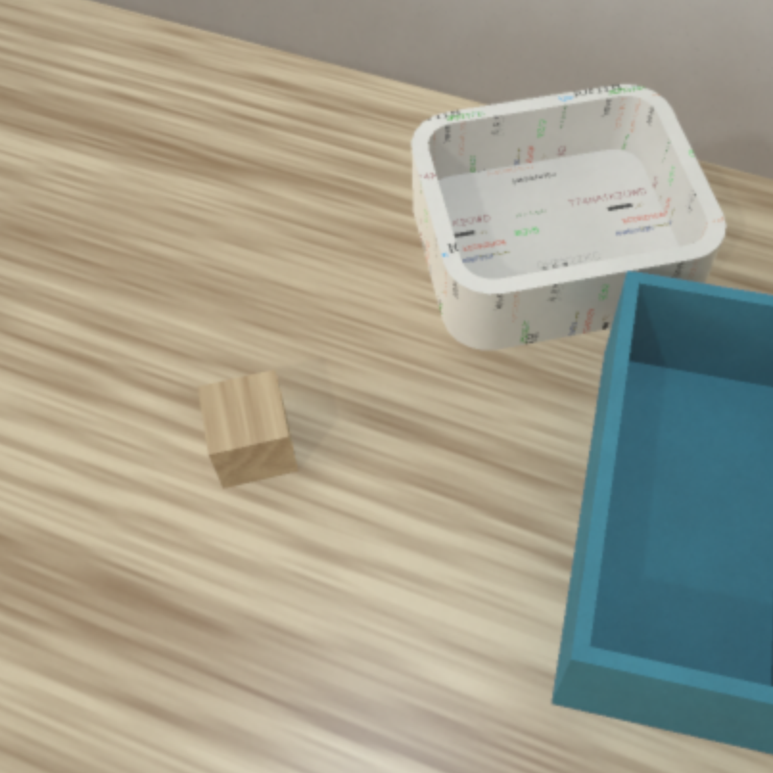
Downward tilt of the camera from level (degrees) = 60
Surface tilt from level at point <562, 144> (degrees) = 90
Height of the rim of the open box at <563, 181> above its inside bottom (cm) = 3.1
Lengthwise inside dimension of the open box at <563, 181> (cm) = 9.3
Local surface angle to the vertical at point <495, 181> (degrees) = 90
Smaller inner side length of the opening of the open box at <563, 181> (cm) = 7.9
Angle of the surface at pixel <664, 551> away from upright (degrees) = 90
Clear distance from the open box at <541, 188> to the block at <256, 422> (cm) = 7.0
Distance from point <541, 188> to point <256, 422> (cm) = 16.3
